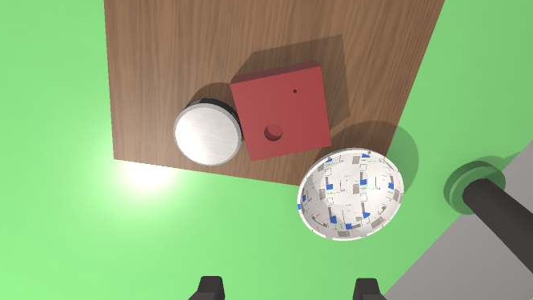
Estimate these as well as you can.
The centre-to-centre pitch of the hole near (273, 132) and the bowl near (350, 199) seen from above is 149 millimeters.
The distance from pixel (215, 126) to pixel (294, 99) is 104 millimeters.
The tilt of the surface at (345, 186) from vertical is 90 degrees.
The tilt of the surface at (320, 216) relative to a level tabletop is 44 degrees.
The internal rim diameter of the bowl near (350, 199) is 145 millimeters.
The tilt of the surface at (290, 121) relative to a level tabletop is 0 degrees.
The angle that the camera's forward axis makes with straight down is 24 degrees.
